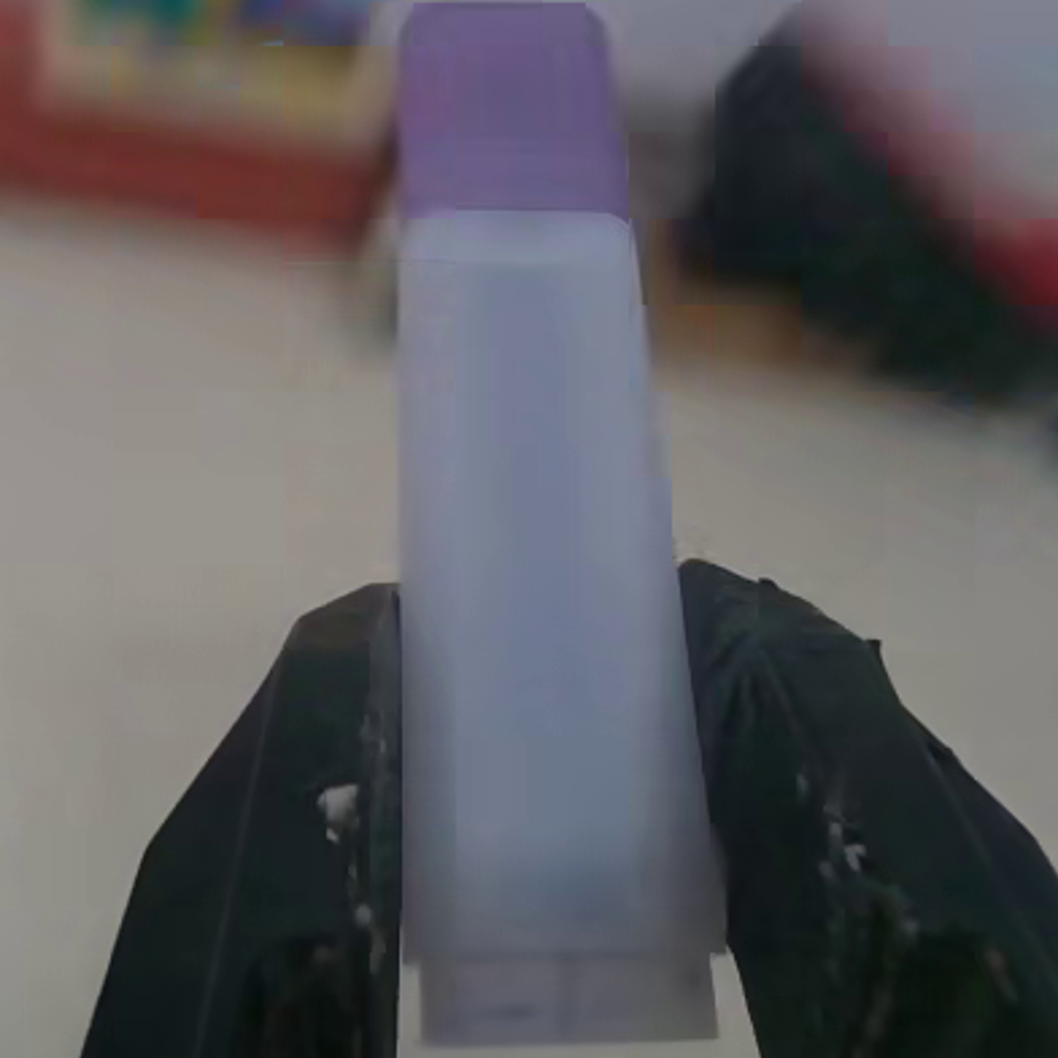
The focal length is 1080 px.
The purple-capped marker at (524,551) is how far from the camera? about 91mm
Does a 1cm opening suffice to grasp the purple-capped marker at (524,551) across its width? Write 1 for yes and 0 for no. 0
